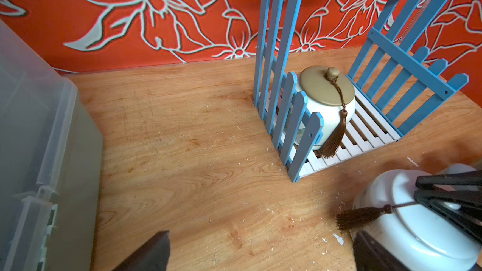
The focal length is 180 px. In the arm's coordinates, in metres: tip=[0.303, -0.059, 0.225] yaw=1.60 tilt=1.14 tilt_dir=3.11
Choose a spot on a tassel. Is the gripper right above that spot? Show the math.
Tassel: at (350, 219)
Where the gripper would land: (242, 270)
Error right in the image ≈ 0.153 m
Error up in the image ≈ 0.055 m
Image right, in the arm's axes = (cos(yaw), sin(yaw)) = (cos(1.60), sin(1.60)) = (-0.029, 1.000)
Image up, in the arm's axes = (-sin(yaw), cos(yaw)) = (-1.000, -0.029)
Move = error right · image right + error up · image up = 0.153 · (-0.029, 1.000) + 0.055 · (-1.000, -0.029) = (-0.059, 0.151) m
Goal = tip + move = (0.303, -0.059) + (-0.059, 0.151) = (0.244, 0.092) m
Length of the move = √((-0.059)² + 0.151²) = 0.162 m
Lined up (within 0.02 m)? 0.162 ≥ 0.02, so no
